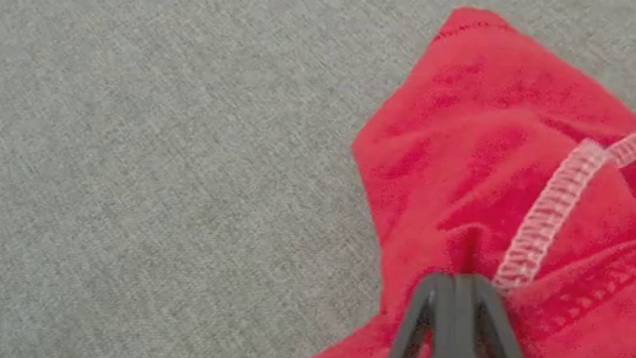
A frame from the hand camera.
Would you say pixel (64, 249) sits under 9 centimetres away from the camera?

No.

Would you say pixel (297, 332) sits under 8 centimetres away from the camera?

No.

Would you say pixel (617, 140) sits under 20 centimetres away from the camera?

Yes.

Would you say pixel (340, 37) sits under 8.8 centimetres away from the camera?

No.

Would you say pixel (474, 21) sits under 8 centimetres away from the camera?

No.

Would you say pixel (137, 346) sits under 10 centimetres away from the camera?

No.

